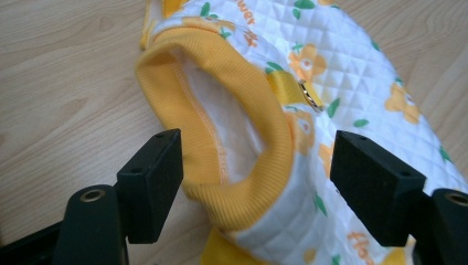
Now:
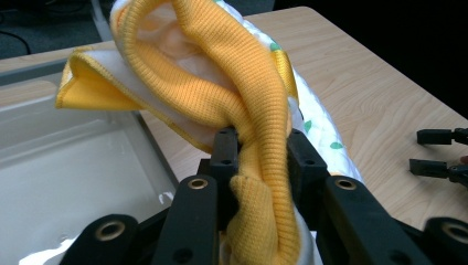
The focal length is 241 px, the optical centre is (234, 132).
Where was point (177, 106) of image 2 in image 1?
moved
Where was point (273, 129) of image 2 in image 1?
moved
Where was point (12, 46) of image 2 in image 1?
out of view
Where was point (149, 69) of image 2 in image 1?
moved
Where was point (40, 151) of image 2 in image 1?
out of view
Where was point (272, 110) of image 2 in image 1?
moved
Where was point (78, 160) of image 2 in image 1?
out of view
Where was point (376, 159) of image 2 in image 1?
[454, 124]
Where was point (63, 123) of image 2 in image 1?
out of view
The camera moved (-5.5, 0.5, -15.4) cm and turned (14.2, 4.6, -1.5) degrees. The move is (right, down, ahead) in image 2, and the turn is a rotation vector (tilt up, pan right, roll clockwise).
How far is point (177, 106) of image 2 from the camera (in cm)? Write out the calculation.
In image 1: it moved, so can't triangulate
Depth by eye ≈ 10.2 cm
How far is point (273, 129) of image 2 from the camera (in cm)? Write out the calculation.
In image 1: it moved, so can't triangulate
Depth by eye ≈ 8.7 cm
